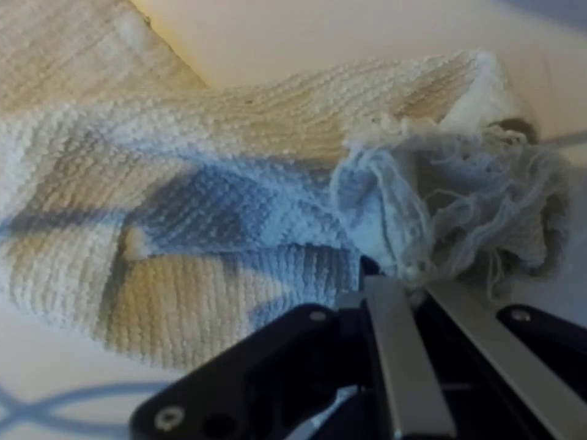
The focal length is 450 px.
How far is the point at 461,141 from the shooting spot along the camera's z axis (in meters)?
0.14

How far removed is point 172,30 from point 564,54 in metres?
0.19

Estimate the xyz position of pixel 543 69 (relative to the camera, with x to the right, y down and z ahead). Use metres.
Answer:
(0.125, -0.075, 0.221)

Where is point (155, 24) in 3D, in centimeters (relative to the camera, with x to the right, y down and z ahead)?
(-5.6, -7.9, 18.4)

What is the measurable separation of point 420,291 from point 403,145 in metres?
0.04

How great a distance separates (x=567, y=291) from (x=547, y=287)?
1.4 centimetres

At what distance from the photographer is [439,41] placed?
0.21 metres

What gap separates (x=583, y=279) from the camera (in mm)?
251

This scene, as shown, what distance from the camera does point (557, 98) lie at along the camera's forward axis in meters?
0.23

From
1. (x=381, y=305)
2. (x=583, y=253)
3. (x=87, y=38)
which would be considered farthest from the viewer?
(x=583, y=253)

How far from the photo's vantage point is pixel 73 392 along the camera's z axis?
0.20 meters

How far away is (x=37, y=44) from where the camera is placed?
0.572ft

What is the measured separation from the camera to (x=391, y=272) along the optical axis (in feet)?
0.45

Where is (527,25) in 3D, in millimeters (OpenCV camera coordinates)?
(114, -94, 215)

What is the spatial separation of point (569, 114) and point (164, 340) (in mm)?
225

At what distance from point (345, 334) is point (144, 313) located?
0.299 feet

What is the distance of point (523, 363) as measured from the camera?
0.299ft

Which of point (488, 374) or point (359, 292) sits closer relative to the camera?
point (488, 374)

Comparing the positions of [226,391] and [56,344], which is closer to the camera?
[226,391]

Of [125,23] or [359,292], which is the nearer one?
[359,292]

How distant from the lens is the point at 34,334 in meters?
0.20

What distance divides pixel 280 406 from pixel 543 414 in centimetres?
5.5

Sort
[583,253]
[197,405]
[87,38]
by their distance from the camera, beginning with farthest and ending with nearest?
[583,253], [87,38], [197,405]
